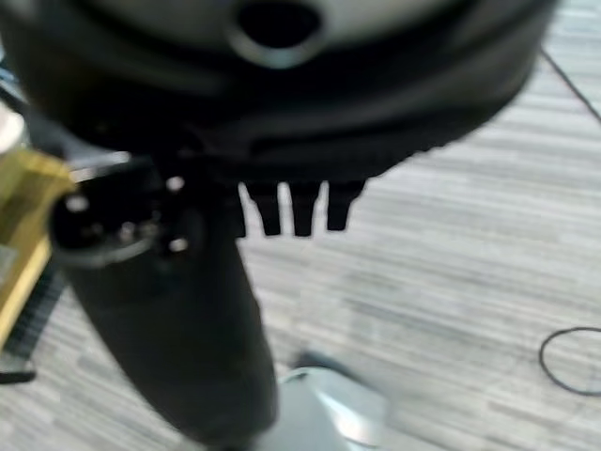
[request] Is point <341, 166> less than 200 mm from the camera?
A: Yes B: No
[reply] A: Yes
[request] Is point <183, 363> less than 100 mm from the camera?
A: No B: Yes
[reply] B: Yes
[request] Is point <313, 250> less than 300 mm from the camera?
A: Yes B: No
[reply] B: No
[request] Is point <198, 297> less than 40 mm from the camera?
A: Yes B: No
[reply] B: No
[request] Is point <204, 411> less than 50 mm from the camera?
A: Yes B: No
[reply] B: No
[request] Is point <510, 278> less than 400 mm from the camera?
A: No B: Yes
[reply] A: No
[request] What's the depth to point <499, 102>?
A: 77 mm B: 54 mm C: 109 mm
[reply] B: 54 mm
